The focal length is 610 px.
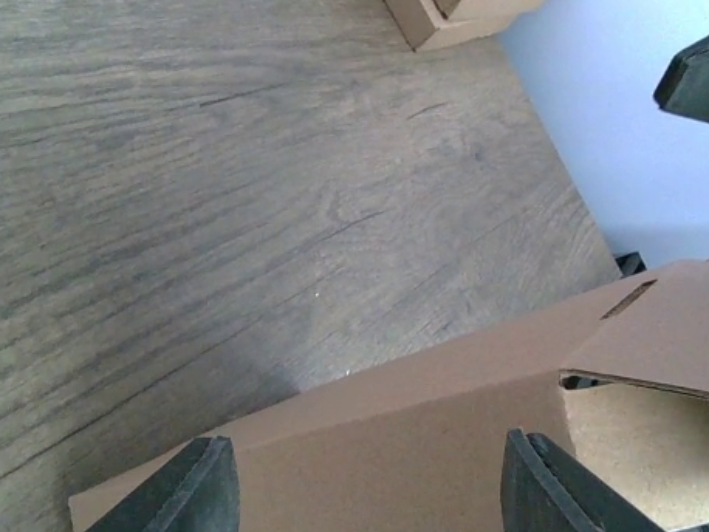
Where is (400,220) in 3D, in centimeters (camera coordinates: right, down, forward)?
(3.3, -3.3, 43.9)

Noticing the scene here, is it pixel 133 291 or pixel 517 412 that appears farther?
pixel 133 291

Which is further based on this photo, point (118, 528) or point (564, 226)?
point (564, 226)

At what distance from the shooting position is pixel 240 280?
329mm

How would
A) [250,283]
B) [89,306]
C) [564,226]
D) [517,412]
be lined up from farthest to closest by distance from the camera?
[564,226] > [250,283] > [89,306] > [517,412]

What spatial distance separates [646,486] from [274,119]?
1.073 ft

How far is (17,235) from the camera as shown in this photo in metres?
0.260

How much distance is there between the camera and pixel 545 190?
612mm

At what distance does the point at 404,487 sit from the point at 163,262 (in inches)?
8.14

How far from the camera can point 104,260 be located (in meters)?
0.282

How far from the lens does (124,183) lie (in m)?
0.302

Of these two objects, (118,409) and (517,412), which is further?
(118,409)

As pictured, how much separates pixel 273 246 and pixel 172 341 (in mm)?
86

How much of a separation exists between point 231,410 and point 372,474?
178 mm

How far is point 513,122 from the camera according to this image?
0.613 metres

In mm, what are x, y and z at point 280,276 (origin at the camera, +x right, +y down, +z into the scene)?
(-42, 6, 349)

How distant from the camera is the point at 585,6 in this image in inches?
25.30

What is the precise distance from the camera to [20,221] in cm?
26.3

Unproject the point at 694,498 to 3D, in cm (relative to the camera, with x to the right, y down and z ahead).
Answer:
(6.1, 4.1, 10.7)

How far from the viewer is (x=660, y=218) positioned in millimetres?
687

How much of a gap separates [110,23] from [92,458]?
22.5cm

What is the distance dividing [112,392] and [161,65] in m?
0.184

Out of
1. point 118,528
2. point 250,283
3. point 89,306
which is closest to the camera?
point 118,528
